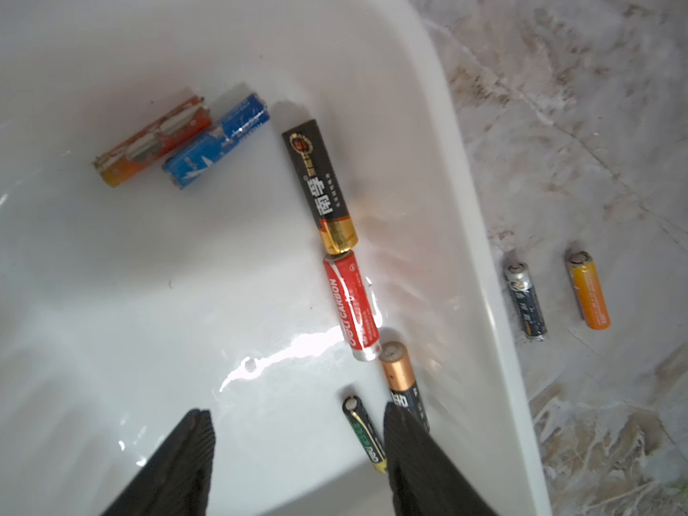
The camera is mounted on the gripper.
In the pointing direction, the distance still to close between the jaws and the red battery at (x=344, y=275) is 5.4 cm.
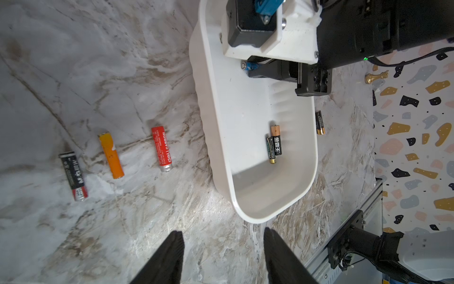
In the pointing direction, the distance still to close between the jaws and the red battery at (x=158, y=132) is 10.1 cm.
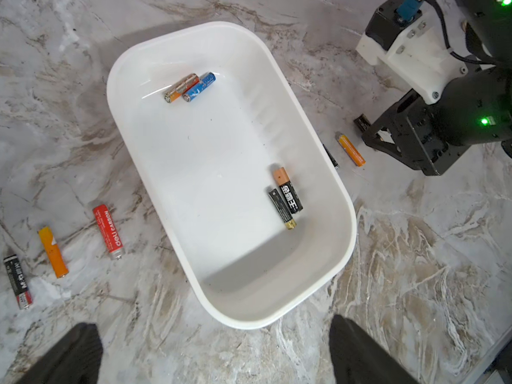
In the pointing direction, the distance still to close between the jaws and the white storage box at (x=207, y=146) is 23.0 cm.
